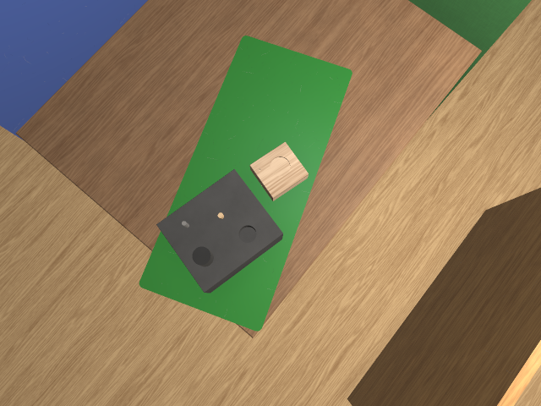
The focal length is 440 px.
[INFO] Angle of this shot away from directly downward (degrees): 12
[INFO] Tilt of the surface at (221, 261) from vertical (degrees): 90
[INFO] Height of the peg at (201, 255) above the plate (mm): 38
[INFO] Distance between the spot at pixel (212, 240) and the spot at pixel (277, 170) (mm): 186
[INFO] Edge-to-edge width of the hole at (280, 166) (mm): 39
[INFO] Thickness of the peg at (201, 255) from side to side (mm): 30
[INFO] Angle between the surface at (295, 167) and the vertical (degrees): 90
